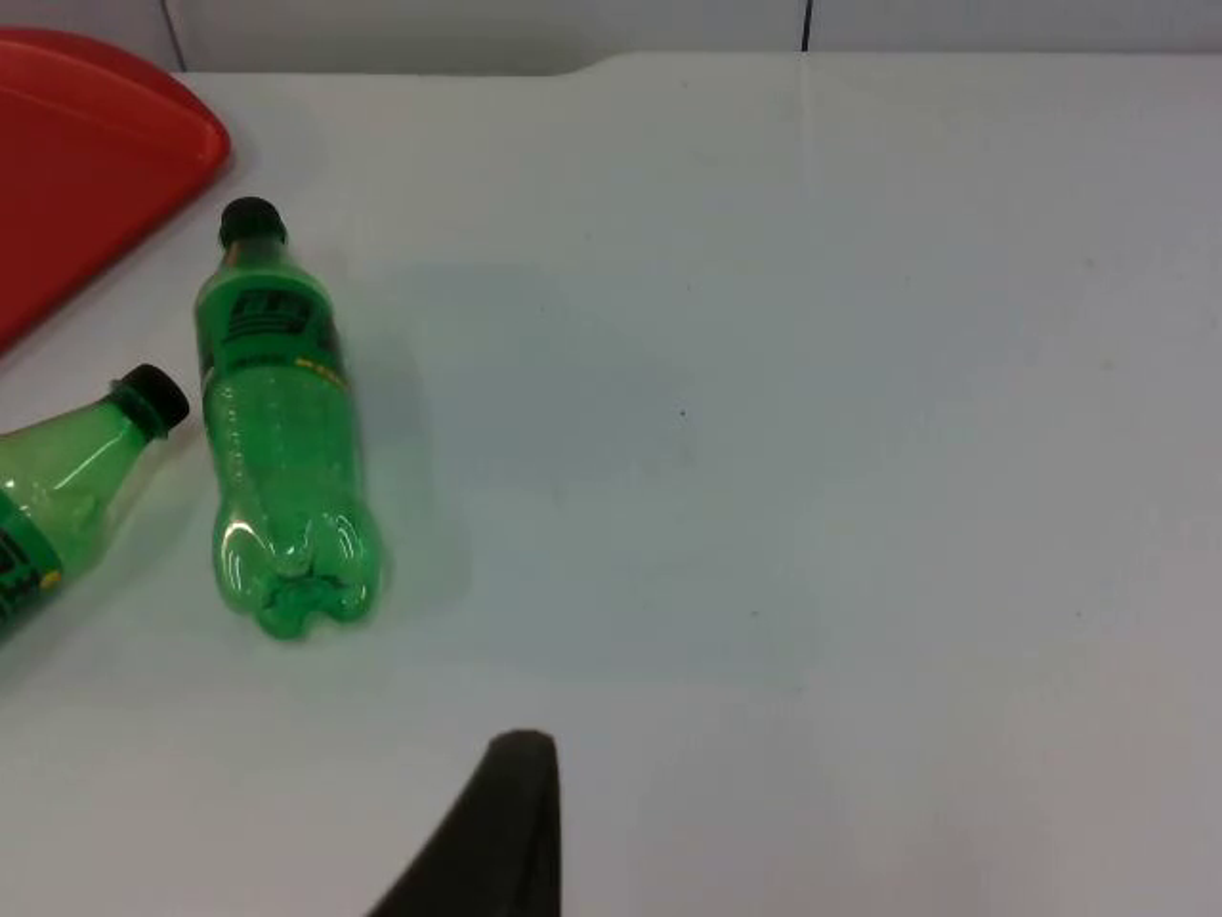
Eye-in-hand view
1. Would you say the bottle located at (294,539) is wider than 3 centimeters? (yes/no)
Yes
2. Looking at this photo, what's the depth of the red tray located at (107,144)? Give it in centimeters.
Somewhere near 66.6 centimeters.
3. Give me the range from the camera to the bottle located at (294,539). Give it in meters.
It's 0.435 meters away.
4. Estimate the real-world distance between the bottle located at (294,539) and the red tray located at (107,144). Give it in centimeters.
~35.7 centimeters
